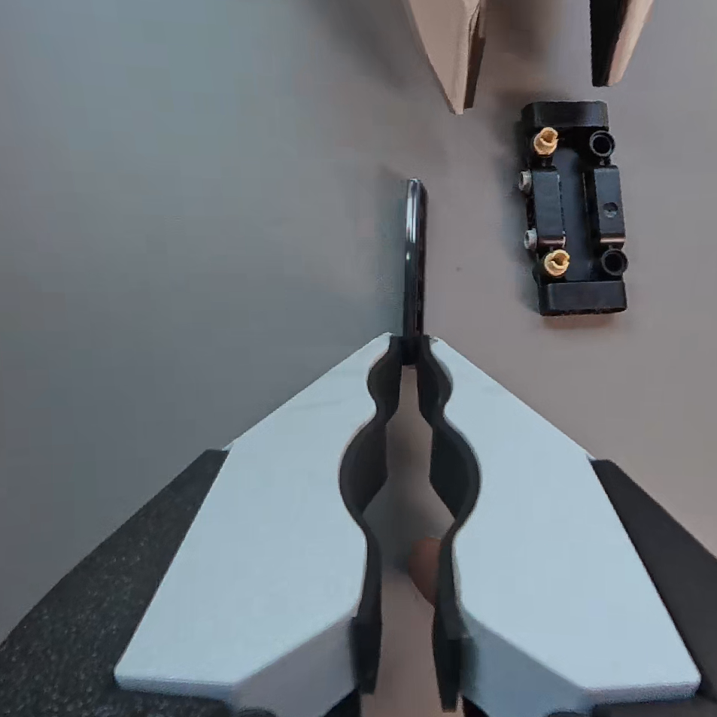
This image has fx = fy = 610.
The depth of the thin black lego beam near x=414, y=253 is 6.1 inches.
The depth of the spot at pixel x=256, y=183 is 6.5 inches.
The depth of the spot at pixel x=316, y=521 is 3.3 inches.
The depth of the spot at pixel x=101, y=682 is 2.5 inches.
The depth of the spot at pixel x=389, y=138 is 6.6 inches.
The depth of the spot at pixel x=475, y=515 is 3.2 inches.
